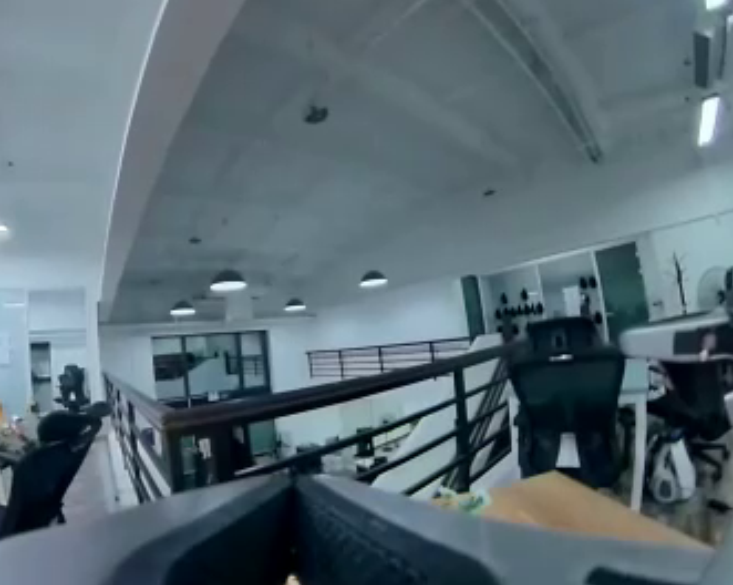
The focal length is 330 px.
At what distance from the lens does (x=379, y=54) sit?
8.913 ft

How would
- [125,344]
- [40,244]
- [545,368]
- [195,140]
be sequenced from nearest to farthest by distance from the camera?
1. [545,368]
2. [195,140]
3. [40,244]
4. [125,344]

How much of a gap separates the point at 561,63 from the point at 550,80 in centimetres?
33.7

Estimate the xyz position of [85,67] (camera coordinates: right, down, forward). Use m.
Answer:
(-2.242, -1.973, 1.900)

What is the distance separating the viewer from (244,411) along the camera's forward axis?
0.937m

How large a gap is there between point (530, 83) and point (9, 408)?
7.463 m

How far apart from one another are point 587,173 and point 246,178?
5387 millimetres

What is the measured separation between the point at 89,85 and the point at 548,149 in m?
5.875

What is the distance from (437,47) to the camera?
2734 mm

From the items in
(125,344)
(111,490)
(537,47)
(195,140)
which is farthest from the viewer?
(125,344)

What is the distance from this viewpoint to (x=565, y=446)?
135.5cm

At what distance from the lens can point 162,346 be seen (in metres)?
5.446

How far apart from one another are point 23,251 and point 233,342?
4136 millimetres

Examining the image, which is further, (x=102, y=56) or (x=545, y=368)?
(x=102, y=56)

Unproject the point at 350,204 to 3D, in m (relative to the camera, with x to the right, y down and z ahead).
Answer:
(-0.241, -1.502, 5.672)

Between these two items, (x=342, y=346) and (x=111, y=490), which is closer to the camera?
(x=111, y=490)

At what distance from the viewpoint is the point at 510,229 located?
5897mm

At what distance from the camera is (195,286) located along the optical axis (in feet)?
19.454

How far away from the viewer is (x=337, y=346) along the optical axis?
21.679ft

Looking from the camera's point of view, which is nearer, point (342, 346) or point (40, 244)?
point (40, 244)

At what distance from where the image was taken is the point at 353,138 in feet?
12.804

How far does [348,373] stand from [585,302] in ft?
15.990

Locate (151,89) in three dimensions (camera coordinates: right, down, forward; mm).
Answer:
(-765, -783, 984)
